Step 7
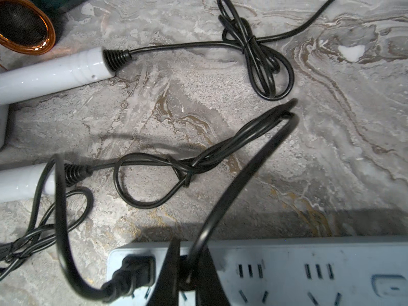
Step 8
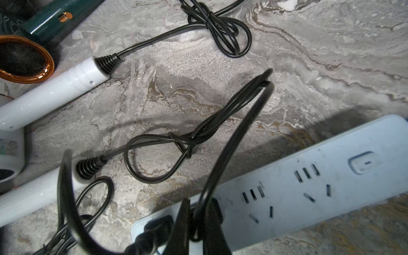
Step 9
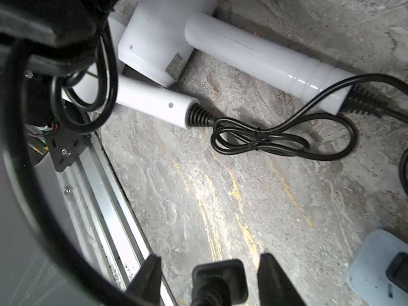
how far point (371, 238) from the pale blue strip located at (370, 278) 2.4 cm
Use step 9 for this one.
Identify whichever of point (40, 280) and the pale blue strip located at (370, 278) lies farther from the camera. Point (40, 280)
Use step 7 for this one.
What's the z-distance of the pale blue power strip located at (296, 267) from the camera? 12.0 cm
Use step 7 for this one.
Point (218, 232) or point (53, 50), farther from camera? Point (53, 50)
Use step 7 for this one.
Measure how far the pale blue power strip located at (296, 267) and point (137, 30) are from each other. 29.7 cm
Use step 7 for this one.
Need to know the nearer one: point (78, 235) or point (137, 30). Point (78, 235)
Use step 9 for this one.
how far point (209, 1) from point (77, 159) 27.5 cm
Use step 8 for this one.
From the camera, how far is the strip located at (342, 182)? 10.0 cm
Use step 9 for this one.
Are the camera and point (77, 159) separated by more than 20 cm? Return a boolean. True
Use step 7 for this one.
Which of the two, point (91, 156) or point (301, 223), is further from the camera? Point (91, 156)
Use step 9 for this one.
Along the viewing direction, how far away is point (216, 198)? 25.7 cm
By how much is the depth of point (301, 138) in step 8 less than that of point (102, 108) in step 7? 7.1 cm
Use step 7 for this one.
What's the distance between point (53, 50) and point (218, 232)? 34.5 cm
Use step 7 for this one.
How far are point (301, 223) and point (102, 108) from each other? 24.2 cm
